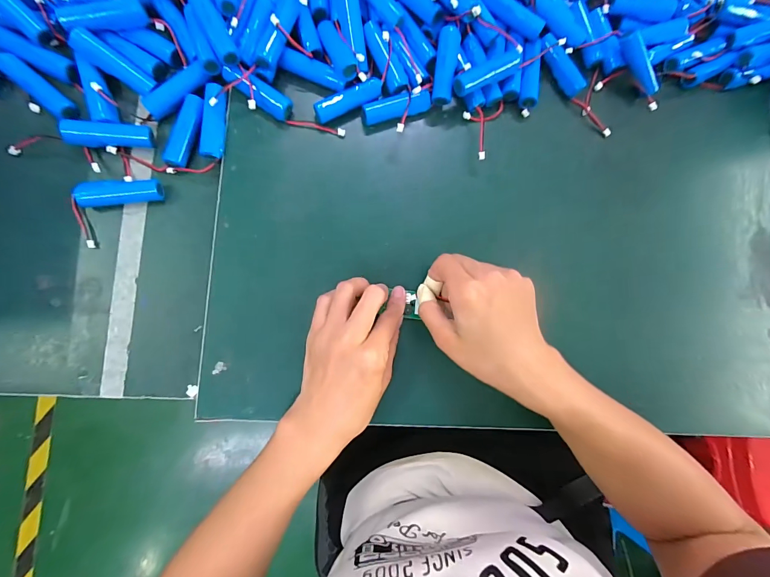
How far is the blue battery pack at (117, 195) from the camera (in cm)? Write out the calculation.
Opposite edges: (72, 196), (163, 189)
Physical span ≈ 8.5 cm
Span in the image = √((163 − 72)² + (196 − 189)²) = 91 px
Focal length ≈ 340 px
Depth = focal length × physical span / span in the image = 340 × 8.5 / 91 = 31.8 cm
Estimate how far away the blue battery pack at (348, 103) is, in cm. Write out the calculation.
Opposite edges: (315, 115), (382, 84)
Physical span ≈ 7.2 cm
Span in the image = √((382 − 315)² + (115 − 84)²) = 74 px
Depth = focal length × physical span / span in the image = 340 × 7.2 / 74 = 33.1 cm
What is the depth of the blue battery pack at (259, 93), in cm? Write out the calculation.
Opposite edges: (222, 68), (290, 114)
Physical span ≈ 7.7 cm
Span in the image = √((290 − 222)² + (114 − 68)²) = 82 px
Depth = focal length × physical span / span in the image = 340 × 7.7 / 82 = 31.9 cm
